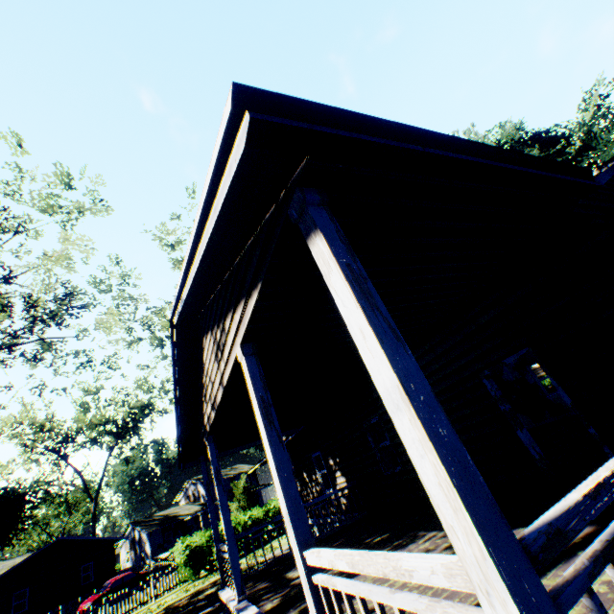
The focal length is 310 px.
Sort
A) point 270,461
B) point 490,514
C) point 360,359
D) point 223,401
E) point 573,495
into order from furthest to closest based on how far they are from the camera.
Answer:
point 360,359, point 223,401, point 270,461, point 573,495, point 490,514

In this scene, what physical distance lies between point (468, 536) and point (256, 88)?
94.8 inches

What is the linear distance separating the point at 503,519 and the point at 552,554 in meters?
0.32

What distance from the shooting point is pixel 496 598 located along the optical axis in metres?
1.25

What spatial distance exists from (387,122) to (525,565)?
8.25ft

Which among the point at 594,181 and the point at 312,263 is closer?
the point at 312,263

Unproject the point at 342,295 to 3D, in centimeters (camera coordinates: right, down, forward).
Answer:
(23, -7, 199)

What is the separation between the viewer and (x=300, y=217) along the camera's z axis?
2.36m

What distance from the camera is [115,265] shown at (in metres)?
19.7

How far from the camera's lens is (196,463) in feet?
33.3

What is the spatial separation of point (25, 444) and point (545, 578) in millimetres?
65244

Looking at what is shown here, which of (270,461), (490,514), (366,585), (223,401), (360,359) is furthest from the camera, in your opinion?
(360,359)

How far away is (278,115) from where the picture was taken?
69.7 inches

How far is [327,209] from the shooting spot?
7.63 feet

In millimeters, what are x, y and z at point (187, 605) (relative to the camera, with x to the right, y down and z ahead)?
(-5198, 13005, 13359)

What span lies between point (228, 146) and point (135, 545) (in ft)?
197

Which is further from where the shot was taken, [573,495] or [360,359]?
[360,359]

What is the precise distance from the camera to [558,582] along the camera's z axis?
1411mm

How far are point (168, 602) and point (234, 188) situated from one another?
73.2 feet

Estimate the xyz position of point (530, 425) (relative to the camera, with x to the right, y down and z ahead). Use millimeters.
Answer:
(10978, 5831, 15109)

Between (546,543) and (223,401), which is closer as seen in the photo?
(546,543)

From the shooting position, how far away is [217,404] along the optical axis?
6184 millimetres

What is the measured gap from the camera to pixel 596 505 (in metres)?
1.66
